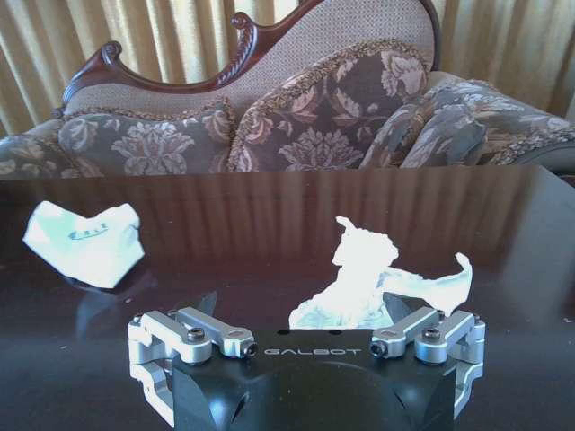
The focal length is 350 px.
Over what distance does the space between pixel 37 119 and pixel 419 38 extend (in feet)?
7.245

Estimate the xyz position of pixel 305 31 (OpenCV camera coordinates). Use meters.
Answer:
(0.087, -0.745, 1.400)

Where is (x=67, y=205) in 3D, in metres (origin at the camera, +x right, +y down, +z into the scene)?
(-0.254, -0.015, 0.411)

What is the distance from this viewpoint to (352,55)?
123.0 centimetres

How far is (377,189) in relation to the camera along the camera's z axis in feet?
1.340

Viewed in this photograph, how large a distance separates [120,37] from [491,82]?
210.4 centimetres

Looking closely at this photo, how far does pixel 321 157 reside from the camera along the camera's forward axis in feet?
4.321

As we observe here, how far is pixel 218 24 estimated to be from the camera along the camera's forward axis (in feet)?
6.214

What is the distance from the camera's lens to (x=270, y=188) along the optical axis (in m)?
0.421

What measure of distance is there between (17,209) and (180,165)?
1.002 metres

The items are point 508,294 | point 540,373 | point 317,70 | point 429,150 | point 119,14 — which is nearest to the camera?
point 540,373

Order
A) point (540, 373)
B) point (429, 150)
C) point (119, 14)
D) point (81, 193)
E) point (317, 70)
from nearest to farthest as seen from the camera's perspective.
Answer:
point (540, 373) → point (81, 193) → point (429, 150) → point (317, 70) → point (119, 14)

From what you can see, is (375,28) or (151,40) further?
(151,40)

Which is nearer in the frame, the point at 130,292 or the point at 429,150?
the point at 130,292

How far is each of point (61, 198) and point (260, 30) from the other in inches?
50.53

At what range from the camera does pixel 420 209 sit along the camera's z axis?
1.211 ft

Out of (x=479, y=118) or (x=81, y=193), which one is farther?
(x=479, y=118)

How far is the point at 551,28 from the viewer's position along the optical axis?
188.9cm

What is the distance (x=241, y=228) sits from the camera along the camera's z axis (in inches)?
13.78

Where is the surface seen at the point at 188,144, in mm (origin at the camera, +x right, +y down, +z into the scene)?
(-375, -289, 1375)

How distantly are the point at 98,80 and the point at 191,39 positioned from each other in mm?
638

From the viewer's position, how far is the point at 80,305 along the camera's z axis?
0.270 meters

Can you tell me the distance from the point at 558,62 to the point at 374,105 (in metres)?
1.463
